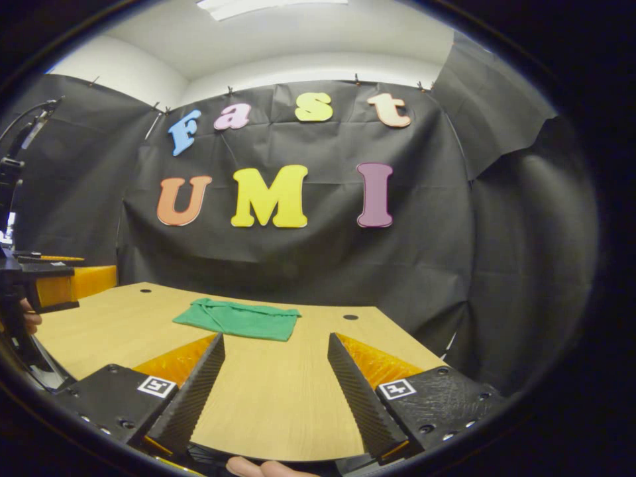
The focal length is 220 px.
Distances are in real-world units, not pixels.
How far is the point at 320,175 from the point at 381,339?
730 millimetres

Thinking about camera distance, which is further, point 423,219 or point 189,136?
point 189,136

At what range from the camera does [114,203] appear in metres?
0.76

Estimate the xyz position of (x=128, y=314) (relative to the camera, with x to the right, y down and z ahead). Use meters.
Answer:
(-0.578, 0.274, 0.417)

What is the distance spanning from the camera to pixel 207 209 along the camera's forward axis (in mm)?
892

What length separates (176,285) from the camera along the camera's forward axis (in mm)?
876

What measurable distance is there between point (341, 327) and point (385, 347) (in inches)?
6.91

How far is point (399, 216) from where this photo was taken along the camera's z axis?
2.735ft

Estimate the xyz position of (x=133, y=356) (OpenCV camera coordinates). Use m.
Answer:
(-0.368, 0.286, 0.241)

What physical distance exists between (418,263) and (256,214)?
0.72 metres

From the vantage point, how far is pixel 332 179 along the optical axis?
85.9 centimetres

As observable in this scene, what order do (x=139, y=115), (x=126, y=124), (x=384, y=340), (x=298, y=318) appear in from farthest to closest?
(x=139, y=115) > (x=126, y=124) > (x=298, y=318) > (x=384, y=340)

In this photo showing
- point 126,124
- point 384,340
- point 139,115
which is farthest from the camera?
point 139,115

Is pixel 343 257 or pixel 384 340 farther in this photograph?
pixel 343 257

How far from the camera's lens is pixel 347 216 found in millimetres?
846

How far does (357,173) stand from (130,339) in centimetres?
101.0

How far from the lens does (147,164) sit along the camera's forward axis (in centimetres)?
90.9

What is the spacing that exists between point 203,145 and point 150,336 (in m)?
1.09

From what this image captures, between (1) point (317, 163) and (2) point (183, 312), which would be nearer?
(2) point (183, 312)

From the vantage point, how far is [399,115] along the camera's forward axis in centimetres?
83.7

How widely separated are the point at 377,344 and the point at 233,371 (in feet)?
1.22

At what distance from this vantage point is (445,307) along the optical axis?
2.357 ft

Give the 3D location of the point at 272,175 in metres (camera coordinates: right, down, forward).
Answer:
(-0.193, -0.317, 0.888)
